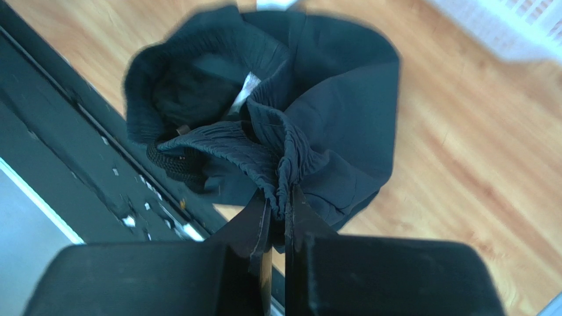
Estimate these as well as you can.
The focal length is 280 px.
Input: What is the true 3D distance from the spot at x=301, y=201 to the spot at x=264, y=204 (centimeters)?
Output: 1.5 cm
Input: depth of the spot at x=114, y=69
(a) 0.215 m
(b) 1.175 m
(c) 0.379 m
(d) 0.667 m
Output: (c) 0.379 m
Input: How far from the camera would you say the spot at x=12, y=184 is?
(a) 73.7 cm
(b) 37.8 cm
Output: (b) 37.8 cm
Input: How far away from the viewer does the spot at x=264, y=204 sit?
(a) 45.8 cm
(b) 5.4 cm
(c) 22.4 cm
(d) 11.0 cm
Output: (d) 11.0 cm
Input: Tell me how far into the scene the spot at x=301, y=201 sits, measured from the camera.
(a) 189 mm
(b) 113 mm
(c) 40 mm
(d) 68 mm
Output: (b) 113 mm
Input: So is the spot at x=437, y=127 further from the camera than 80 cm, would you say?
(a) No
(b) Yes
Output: (a) No
